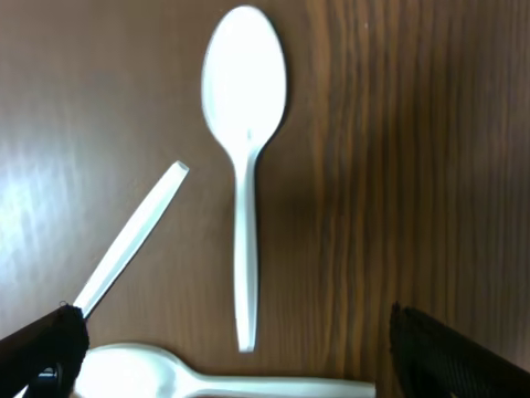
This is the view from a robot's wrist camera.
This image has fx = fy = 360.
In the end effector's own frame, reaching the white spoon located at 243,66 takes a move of 5 mm right, 53 mm up and 115 mm forward.
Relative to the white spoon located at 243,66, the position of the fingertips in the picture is lower.
